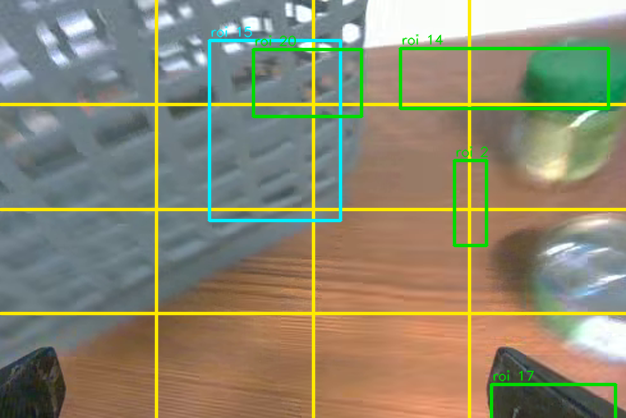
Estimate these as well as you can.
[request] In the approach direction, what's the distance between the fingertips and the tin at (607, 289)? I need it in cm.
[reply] around 10.9 centimeters
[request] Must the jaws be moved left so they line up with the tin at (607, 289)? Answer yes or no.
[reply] no
